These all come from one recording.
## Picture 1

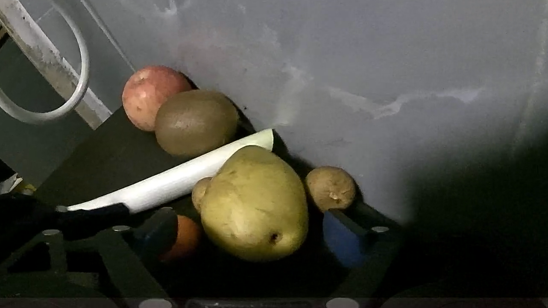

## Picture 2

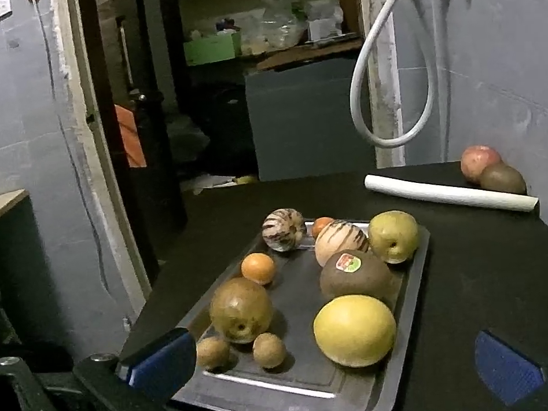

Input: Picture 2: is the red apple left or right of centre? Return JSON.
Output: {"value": "right"}
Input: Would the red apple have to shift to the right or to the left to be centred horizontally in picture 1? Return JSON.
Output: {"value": "right"}
